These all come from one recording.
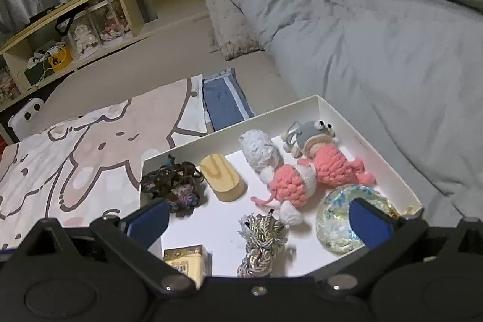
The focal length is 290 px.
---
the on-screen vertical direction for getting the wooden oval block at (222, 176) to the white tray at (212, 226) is down
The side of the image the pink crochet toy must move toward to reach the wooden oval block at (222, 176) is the left.
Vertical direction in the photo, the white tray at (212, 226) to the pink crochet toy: up.
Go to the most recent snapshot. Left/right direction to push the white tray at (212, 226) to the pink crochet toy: right.
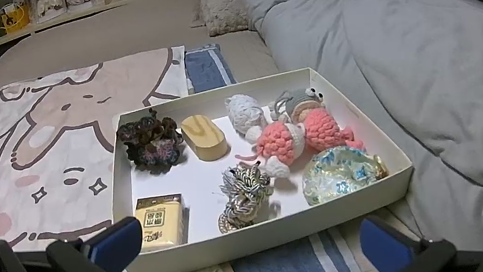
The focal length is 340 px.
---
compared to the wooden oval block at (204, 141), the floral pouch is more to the right in this shot.
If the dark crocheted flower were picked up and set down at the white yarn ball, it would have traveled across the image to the right.
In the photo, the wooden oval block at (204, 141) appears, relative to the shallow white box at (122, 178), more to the right.
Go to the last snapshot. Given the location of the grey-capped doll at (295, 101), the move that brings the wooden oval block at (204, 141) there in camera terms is 0.12 m to the right, 0.06 m up and 0.02 m forward.
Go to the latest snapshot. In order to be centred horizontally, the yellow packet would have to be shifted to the right.
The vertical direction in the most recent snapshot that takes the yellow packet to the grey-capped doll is up.
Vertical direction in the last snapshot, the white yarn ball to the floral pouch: down.
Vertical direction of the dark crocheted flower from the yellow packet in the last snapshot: up
